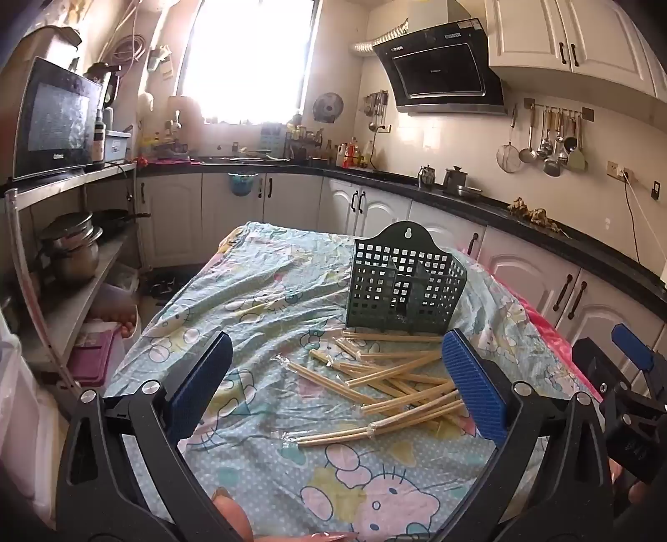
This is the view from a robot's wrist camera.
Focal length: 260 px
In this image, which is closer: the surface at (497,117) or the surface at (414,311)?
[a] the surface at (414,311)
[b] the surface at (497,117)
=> [a] the surface at (414,311)
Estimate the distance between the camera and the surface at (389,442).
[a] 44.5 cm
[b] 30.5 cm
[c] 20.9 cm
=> [c] 20.9 cm
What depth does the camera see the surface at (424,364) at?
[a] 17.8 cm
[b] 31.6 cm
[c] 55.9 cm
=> [b] 31.6 cm
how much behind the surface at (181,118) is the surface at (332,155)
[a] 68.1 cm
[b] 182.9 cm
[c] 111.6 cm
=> [a] 68.1 cm
